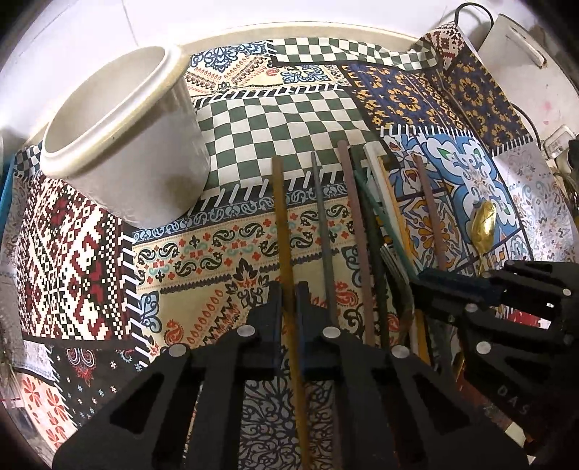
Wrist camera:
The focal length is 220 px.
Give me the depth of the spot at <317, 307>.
about 96 mm

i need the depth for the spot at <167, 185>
about 104 mm

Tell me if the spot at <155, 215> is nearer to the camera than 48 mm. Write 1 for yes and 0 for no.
0

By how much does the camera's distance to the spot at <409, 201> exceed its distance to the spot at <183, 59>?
about 81 mm

